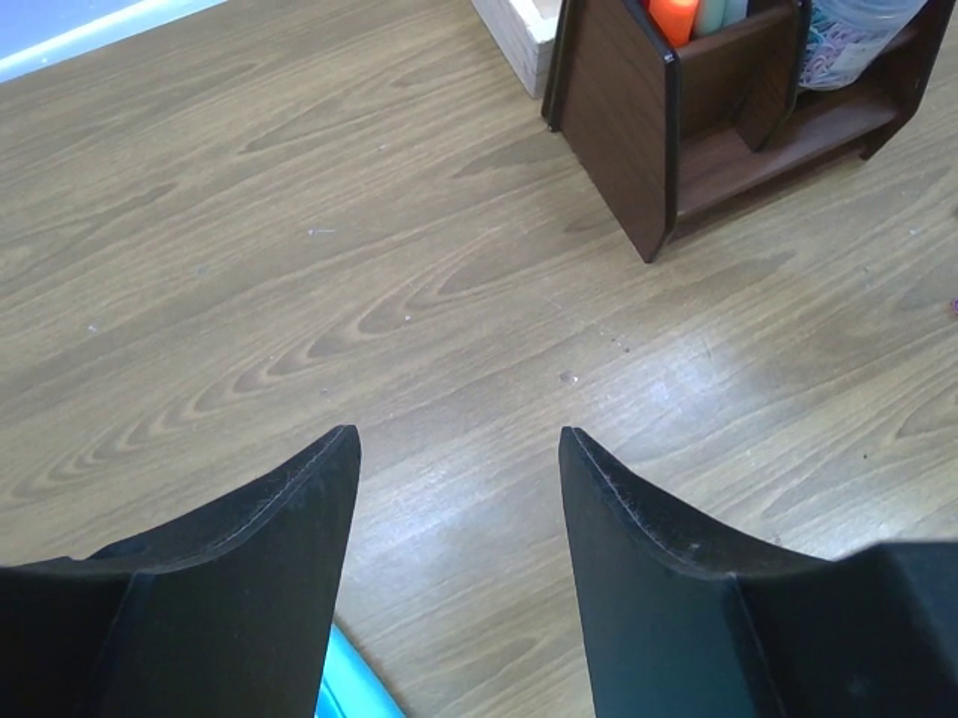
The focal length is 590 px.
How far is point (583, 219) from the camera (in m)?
0.40
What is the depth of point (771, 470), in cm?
34.5
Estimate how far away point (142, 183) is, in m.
0.42
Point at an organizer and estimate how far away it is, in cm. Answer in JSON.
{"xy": [629, 135], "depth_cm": 33.3}
